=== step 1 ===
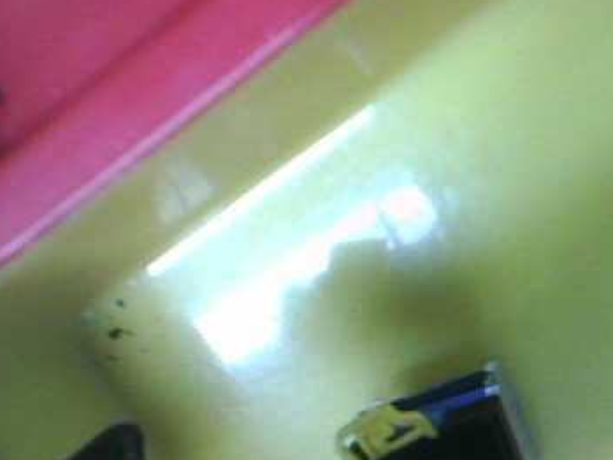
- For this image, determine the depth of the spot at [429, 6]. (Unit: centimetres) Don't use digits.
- Sixteen centimetres
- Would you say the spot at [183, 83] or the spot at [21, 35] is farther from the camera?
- The spot at [21, 35]
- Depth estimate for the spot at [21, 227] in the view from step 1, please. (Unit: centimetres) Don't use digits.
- Seventeen centimetres
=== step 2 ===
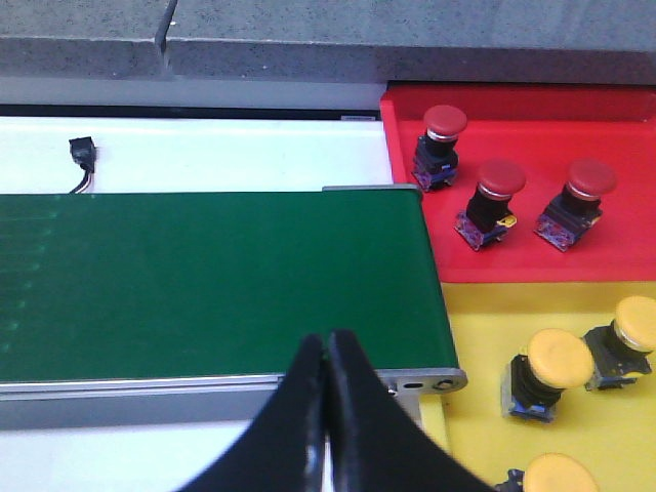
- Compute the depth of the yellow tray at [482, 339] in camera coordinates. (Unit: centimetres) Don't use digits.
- Thirty-nine centimetres
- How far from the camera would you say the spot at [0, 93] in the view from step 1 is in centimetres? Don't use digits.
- Twenty centimetres
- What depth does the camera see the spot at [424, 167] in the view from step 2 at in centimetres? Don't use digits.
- Forty-seven centimetres
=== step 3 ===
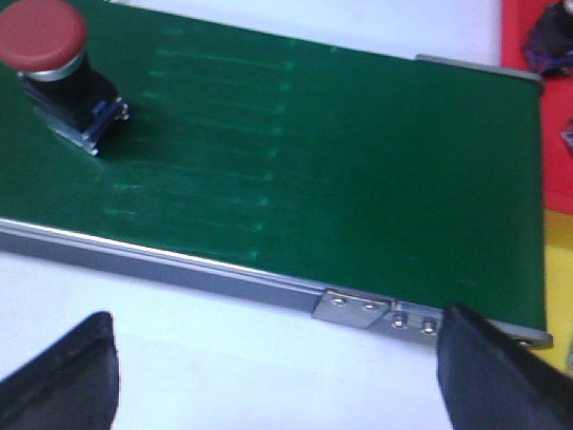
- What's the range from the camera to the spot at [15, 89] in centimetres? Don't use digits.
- Twenty-eight centimetres
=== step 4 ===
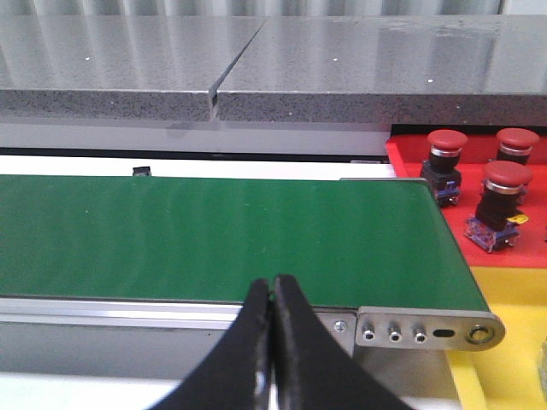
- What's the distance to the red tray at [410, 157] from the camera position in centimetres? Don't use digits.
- Fifty-four centimetres
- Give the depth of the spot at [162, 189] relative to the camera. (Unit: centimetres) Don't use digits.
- Thirty-six centimetres
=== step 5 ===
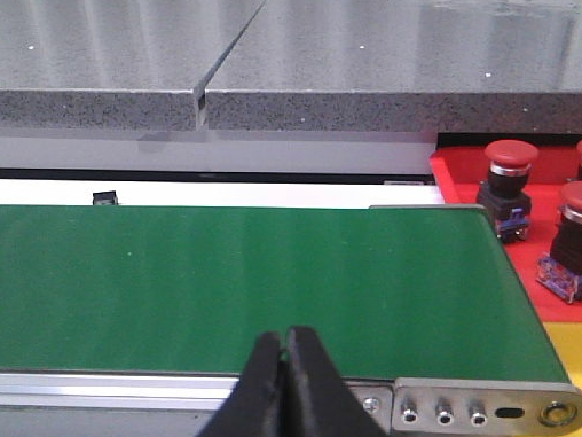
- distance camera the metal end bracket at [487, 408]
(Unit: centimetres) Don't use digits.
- Twenty-four centimetres
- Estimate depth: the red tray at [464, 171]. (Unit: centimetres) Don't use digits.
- Fifty-four centimetres
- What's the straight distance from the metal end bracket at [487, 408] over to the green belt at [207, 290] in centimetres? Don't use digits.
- Fifteen centimetres
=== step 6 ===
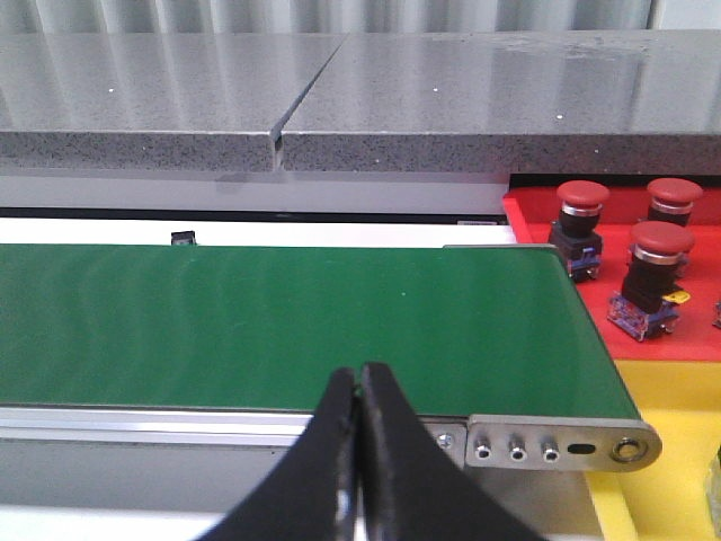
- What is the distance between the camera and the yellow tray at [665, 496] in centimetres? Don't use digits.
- Twenty-eight centimetres
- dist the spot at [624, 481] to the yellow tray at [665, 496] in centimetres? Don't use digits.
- Two centimetres
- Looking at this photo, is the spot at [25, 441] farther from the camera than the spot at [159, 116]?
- No
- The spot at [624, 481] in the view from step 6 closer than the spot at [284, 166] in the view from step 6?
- Yes
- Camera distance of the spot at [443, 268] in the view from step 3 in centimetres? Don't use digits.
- Twenty-seven centimetres
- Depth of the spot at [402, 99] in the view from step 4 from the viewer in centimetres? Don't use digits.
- Forty-nine centimetres
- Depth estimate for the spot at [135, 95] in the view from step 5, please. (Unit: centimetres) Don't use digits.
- Fifty-one centimetres
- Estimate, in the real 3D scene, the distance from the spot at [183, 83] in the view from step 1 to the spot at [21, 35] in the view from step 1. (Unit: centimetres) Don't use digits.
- Six centimetres
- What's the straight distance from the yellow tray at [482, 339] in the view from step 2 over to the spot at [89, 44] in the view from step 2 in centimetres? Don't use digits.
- Forty-three centimetres
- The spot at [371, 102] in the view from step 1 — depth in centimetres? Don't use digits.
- Eighteen centimetres
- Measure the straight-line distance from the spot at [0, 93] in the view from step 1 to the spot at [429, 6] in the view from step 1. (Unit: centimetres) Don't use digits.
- Ten centimetres
